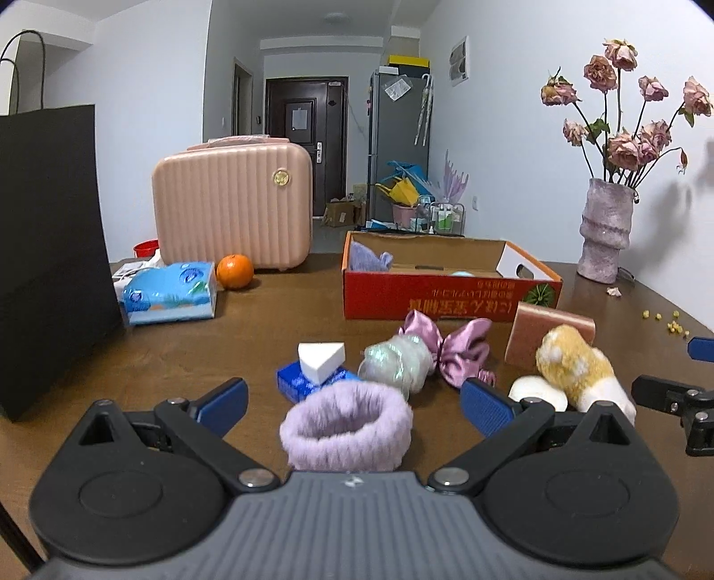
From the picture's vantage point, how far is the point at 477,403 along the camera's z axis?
121 millimetres

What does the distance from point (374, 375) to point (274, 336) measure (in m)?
0.172

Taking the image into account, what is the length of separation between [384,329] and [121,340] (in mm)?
370

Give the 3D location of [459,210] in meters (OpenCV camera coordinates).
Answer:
(0.706, -0.599, 2.126)

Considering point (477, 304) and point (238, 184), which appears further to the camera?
point (238, 184)

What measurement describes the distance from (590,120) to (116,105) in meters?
3.435

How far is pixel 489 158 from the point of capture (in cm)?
169.5

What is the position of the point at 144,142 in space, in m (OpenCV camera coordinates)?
(-1.853, -1.381, 2.270)

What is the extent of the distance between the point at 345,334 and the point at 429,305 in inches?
4.79

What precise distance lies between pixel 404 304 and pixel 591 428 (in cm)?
38.0

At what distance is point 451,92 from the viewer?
2167 millimetres

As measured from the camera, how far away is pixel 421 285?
43.5 centimetres

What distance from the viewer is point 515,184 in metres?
1.441

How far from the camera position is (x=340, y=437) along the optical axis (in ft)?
0.675

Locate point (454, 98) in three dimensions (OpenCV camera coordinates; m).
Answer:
(0.751, -1.516, 2.122)

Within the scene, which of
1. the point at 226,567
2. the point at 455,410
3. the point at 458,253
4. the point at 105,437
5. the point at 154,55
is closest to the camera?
the point at 226,567

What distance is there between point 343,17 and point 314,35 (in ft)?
2.569

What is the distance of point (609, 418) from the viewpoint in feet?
0.248

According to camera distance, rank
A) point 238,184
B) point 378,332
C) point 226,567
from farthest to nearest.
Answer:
point 238,184 → point 378,332 → point 226,567

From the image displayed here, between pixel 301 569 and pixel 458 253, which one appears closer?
pixel 301 569

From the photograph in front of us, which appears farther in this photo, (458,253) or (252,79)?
(252,79)

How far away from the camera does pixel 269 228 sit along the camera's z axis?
578mm

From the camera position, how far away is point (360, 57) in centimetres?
388.4
